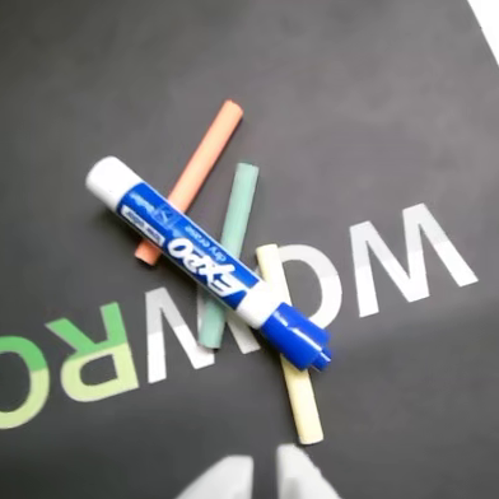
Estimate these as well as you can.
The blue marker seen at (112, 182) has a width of 1.6 cm.
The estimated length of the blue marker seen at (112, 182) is 12.0 cm.
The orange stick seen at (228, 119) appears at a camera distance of 19.6 cm.
